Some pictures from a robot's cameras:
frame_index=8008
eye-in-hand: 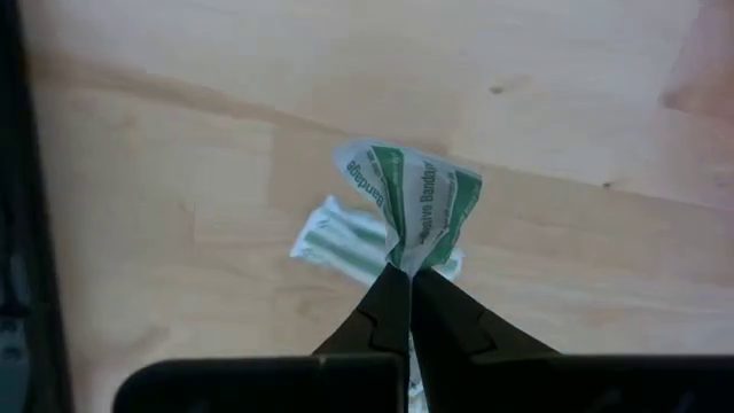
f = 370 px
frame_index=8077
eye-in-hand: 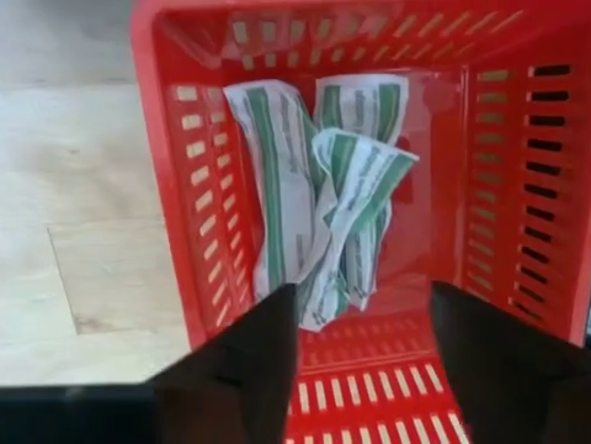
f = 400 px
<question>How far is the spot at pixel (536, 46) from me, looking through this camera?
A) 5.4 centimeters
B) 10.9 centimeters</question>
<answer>B</answer>
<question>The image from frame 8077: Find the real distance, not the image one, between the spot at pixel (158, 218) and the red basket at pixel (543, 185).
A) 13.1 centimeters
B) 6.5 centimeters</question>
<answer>A</answer>
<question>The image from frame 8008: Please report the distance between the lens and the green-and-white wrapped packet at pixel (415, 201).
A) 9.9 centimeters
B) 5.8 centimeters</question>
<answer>A</answer>
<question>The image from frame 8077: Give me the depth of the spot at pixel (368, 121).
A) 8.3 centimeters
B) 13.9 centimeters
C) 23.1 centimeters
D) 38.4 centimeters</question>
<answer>B</answer>
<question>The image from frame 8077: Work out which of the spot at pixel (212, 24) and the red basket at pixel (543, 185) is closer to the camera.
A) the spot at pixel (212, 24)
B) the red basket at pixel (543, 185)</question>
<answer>A</answer>
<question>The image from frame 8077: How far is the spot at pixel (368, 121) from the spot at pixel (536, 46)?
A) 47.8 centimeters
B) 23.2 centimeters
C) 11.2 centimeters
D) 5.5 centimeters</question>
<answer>D</answer>
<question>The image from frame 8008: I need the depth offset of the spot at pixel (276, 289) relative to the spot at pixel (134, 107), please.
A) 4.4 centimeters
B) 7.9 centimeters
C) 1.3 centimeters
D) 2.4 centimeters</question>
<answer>A</answer>
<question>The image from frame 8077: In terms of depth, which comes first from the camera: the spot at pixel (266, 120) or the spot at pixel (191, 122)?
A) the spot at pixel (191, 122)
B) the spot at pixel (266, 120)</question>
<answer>A</answer>
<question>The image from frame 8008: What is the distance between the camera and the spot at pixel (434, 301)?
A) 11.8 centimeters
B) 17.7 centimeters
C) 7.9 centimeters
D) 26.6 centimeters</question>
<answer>C</answer>
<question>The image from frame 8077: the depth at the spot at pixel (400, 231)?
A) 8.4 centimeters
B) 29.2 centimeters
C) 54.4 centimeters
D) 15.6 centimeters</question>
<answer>D</answer>
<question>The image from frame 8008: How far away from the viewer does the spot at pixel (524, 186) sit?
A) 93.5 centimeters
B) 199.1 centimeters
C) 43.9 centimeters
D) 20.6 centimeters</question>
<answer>D</answer>
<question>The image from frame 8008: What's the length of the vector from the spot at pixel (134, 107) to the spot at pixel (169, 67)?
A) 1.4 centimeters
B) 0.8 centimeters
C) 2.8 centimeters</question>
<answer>C</answer>
